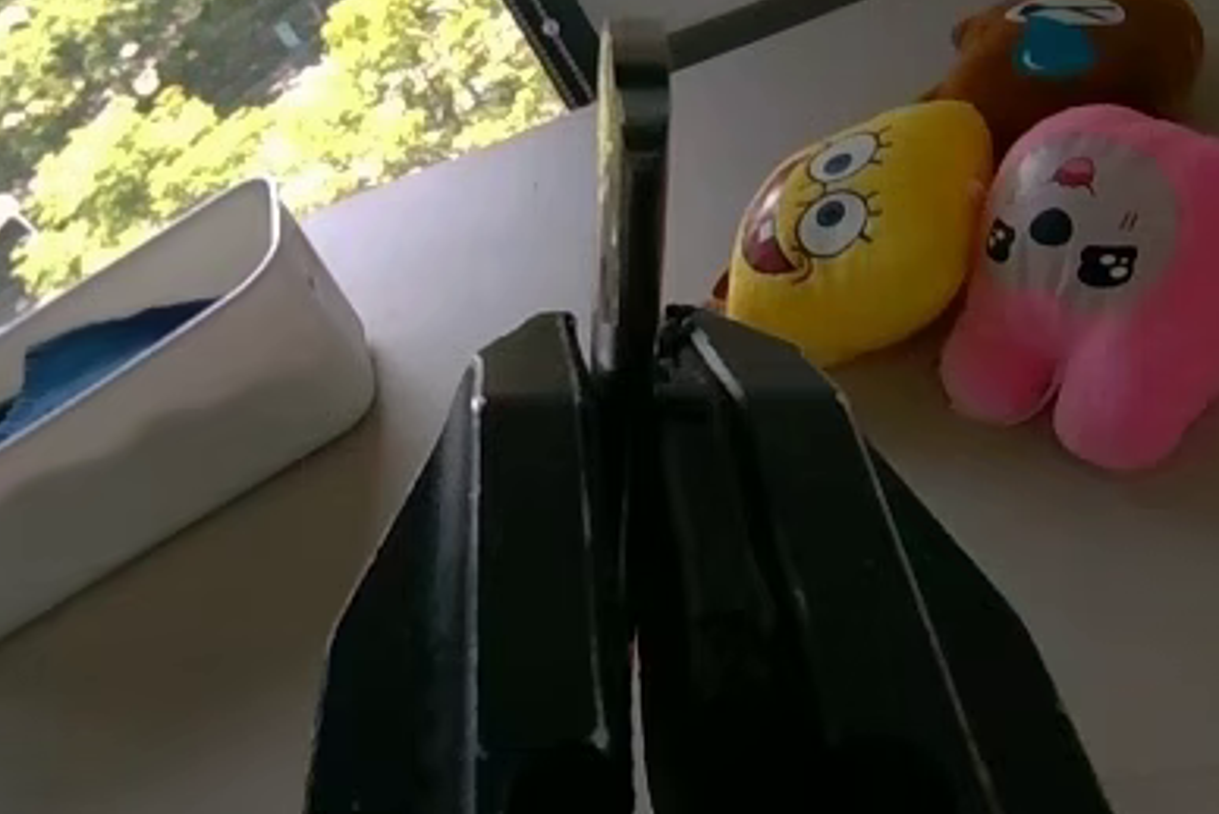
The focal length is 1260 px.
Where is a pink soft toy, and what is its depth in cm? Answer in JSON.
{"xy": [1154, 249], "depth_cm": 31.3}
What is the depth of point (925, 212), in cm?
37.1
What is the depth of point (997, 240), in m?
0.355
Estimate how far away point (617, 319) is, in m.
0.078
